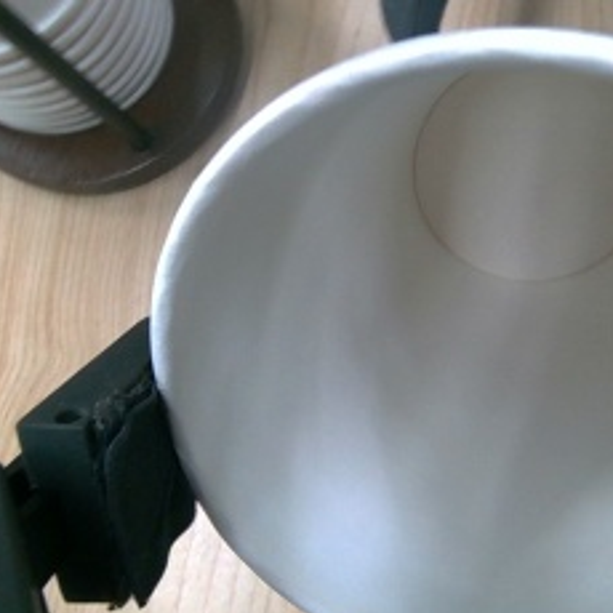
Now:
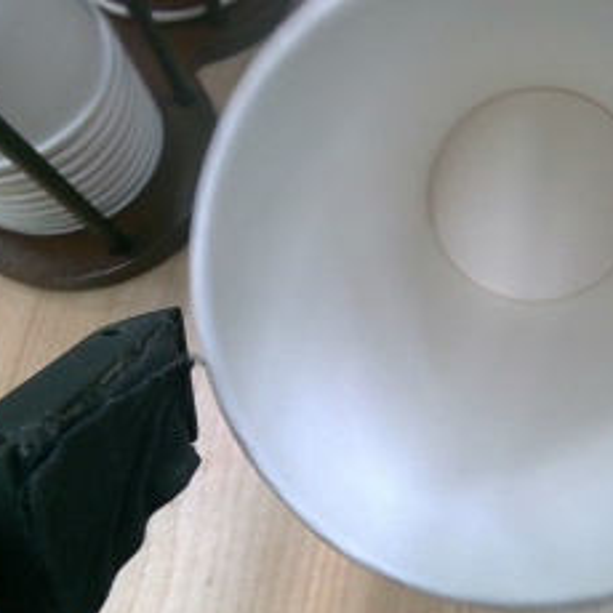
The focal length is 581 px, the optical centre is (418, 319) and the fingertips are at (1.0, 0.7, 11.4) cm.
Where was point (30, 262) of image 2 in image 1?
[50, 165]
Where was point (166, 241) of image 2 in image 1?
[190, 133]
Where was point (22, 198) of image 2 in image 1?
[29, 91]
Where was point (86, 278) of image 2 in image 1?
[111, 179]
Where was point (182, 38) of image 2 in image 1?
out of view
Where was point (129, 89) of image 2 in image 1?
out of view
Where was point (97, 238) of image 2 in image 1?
[116, 134]
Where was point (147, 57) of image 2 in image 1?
out of view
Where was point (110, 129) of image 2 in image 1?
[114, 3]
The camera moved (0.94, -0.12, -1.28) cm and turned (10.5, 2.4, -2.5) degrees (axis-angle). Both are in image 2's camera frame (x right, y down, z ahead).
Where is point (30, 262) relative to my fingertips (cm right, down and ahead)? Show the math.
Match in image 1: (50, 165)
Lens distortion: small
Corrected for the turn = (50, 165) rotated by (-10.5, -2.4, 2.5) degrees = (33, 256)
Parallax in y = 256 - 262 = -6 px, too small to triangulate
Depth by eye: about 20.5 cm
Right of the camera = (x - centre x) * depth / focal length = (30 - 418) * 20.5 / 581 = -13.7 cm
Down from the camera = (y - centre y) * depth / focal length = (262 - 319) * 20.5 / 581 = -2.0 cm
From the fingertips = (right, down, depth) - fingertips = (-13.7, -2.0, 20.5) - (1.0, 0.7, 11.4) = (-14.7, -2.7, 9.1) cm
Would closing now pinch that exact spot? no
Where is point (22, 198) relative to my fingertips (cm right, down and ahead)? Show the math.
Match in image 1: (29, 91)
Lens distortion: small, but the parallax is too slight for a reliable depth
Depth by eye: about 18.0 cm
Right of the camera = (x - centre x) * depth / focal length = (22 - 418) * 18.0 / 581 = -12.3 cm
Down from the camera = (y - centre y) * depth / focal length = (198 - 319) * 18.0 / 581 = -3.7 cm
From the fingertips = (right, down, depth) - fingertips = (-12.3, -3.7, 18.0) - (1.0, 0.7, 11.4) = (-13.3, -4.4, 6.6) cm
Would closing now pinch that exact spot? no
